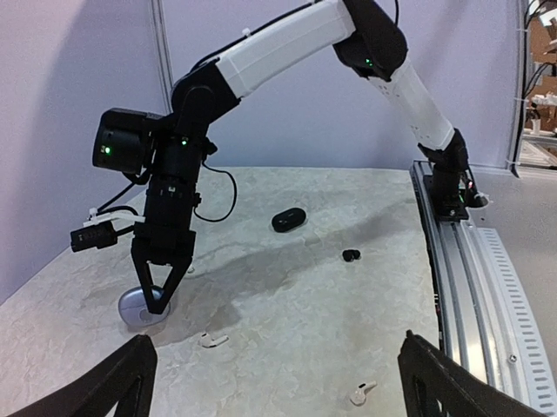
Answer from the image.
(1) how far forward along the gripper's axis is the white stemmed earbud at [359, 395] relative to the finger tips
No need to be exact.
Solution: 0.08 metres
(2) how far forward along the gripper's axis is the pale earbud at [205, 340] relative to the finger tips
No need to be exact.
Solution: 0.16 metres
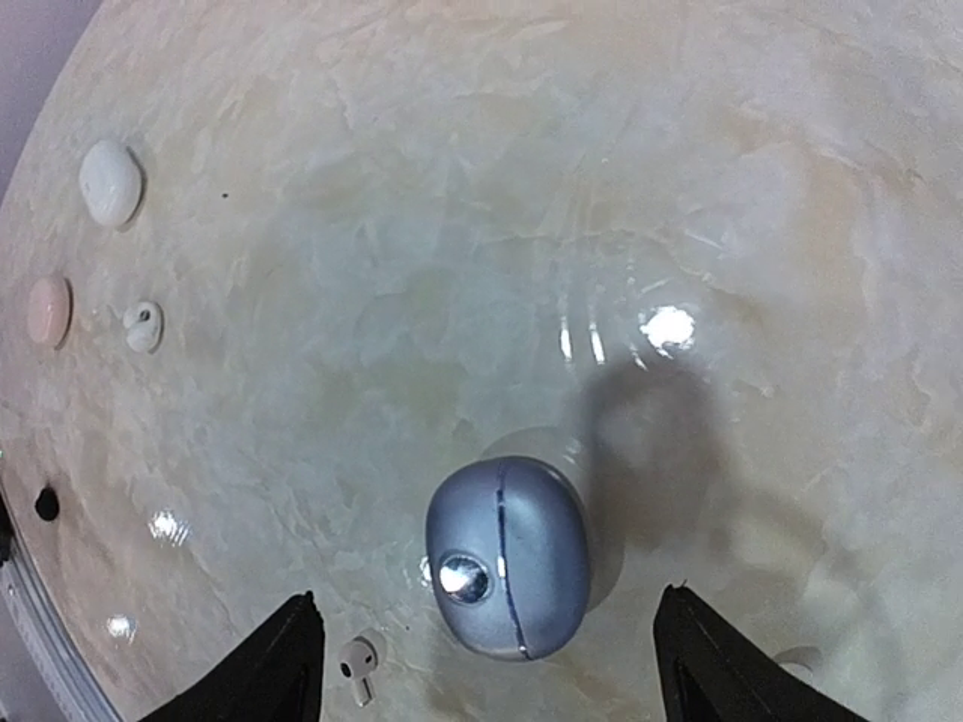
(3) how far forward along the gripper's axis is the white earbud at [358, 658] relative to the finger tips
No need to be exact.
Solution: 0.04 metres
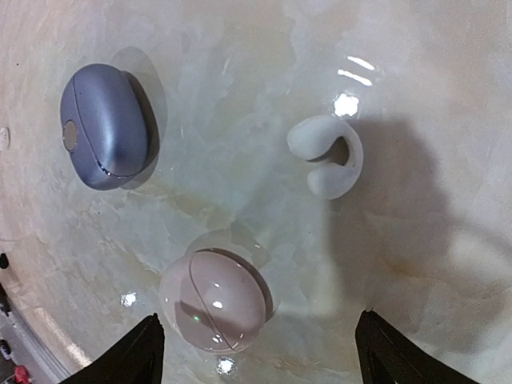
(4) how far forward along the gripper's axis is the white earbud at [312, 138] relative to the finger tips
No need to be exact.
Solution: 0.02 metres
